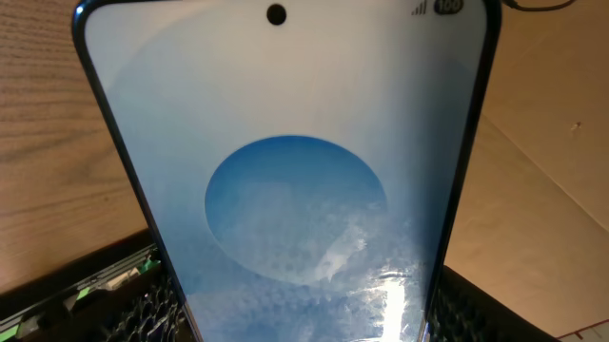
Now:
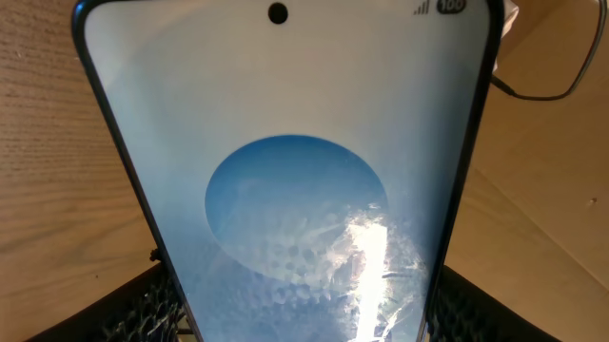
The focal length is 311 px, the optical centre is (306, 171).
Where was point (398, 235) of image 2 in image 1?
moved
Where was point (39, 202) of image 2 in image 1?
[44, 103]
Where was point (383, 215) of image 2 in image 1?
moved
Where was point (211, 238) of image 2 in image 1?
moved
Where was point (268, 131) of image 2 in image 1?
moved
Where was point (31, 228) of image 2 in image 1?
[39, 134]
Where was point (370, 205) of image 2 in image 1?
moved
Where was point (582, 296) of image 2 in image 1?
[557, 215]
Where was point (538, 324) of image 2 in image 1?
[515, 242]
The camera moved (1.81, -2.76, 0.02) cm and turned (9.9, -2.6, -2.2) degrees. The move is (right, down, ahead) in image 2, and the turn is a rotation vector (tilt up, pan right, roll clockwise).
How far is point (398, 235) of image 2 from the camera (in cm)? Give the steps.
Match in image 1: it moved, so can't triangulate
Depth by eye ≈ 7.6 cm
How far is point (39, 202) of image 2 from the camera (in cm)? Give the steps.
Match in image 1: (44, 103)
Lens distortion: small
Without the rotation = (44, 103) rotated by (-9.9, 2.6, 2.2) degrees = (75, 150)
Parallax in y = 150 - 202 = -52 px
Pixels from centre = 150 - 171 = -21 px
Depth = (focal length × move down - pixels from centre × move ahead) / parallax = (311 × (-2.76) - (-21) × 0.02) / (-52) = (-858.36 - (-0.42)) / (-52) = -857.94 / (-52) = 16.5 cm
